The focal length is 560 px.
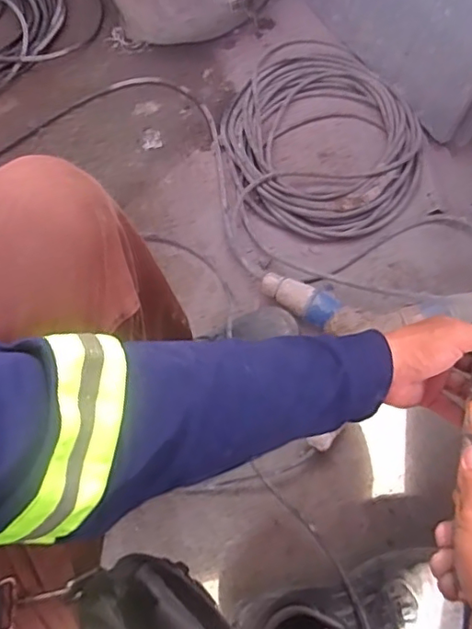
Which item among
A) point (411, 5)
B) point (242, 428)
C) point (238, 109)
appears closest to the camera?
point (242, 428)

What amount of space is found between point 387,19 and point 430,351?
71.6 centimetres

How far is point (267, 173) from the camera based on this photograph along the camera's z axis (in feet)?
2.97

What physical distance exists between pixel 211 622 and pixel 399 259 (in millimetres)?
601

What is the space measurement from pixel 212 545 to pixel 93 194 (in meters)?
0.54

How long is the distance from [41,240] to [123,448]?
0.14m

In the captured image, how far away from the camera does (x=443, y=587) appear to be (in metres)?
0.45

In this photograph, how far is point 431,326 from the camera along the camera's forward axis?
498 millimetres

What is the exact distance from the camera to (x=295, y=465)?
0.77 meters

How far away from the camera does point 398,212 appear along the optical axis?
2.942ft

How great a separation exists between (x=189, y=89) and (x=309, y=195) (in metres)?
0.34

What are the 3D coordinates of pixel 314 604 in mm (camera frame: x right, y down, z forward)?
(83, 296, 615)

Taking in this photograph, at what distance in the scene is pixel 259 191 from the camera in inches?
35.96

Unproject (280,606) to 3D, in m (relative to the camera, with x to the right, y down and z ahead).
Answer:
(0.048, 0.300, 0.623)

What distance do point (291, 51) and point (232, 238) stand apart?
0.44 m

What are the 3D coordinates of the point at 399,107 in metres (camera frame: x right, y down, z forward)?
(0.292, -0.371, 0.952)

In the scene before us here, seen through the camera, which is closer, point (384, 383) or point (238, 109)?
point (384, 383)

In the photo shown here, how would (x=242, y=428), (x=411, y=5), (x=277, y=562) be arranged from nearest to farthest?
1. (x=242, y=428)
2. (x=277, y=562)
3. (x=411, y=5)

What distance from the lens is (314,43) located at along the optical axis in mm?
1051

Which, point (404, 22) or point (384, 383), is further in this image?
point (404, 22)

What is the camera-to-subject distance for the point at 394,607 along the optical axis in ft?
2.12

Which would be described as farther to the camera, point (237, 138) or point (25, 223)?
point (237, 138)

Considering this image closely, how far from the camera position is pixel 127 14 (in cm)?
104.2
